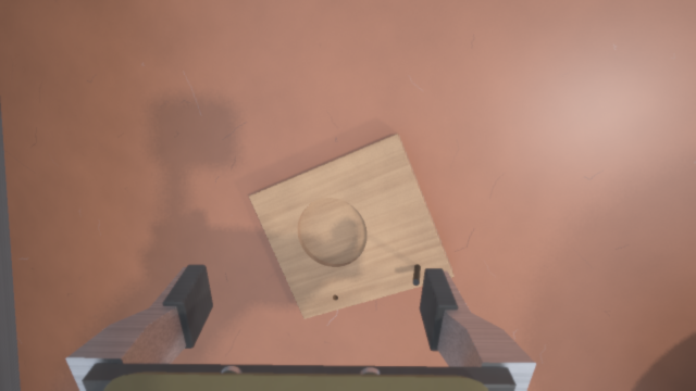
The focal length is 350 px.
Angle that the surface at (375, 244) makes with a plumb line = 90 degrees
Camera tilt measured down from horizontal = 72 degrees
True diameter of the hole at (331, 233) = 4.9 cm
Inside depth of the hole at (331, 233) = 0.5 cm
